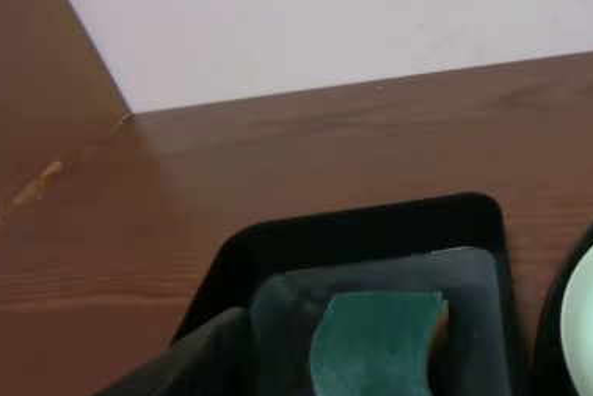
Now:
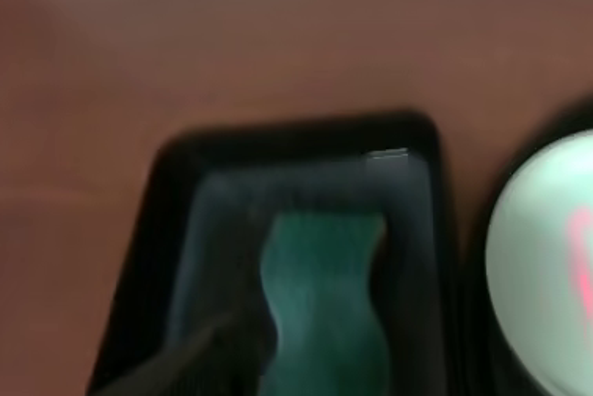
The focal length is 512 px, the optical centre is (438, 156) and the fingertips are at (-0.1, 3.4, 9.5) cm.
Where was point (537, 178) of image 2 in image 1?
out of view
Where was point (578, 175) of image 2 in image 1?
out of view
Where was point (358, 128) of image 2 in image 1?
[417, 207]
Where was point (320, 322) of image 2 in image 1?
out of view
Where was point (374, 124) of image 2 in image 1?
[434, 205]
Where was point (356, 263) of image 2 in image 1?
[414, 341]
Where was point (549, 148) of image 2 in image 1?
out of view
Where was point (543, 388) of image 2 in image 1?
out of view
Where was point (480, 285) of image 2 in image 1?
[557, 362]
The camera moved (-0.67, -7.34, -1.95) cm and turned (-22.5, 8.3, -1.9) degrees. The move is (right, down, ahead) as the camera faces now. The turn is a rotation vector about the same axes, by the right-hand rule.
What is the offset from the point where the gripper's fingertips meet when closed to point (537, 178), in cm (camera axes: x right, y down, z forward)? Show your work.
In image 1: out of view, so can't triangulate
Depth ≈ 32.5 cm
Right of the camera = (x − centre x) × depth ÷ focal length = (537 − 438) × 32.5 ÷ 512 = 6.3 cm
Down from the camera = (y − centre y) × depth ÷ focal length = (178 − 156) × 32.5 ÷ 512 = 1.4 cm
From the fingertips = (right, down, depth) − fingertips = (6.3, 1.4, 32.5) − (-0.1, 3.4, 9.5) = (6.4, -2.0, 23.0) cm
Between the fingers? no
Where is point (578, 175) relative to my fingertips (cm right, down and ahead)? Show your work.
In image 1: out of view, so can't triangulate
Depth ≈ 33.5 cm
Right of the camera = (x − centre x) × depth ÷ focal length = (578 − 438) × 33.5 ÷ 512 = 9.2 cm
Down from the camera = (y − centre y) × depth ÷ focal length = (175 − 156) × 33.5 ÷ 512 = 1.2 cm
From the fingertips = (right, down, depth) − fingertips = (9.2, 1.2, 33.5) − (-0.1, 3.4, 9.5) = (9.3, -2.2, 24.0) cm
Between the fingers? no
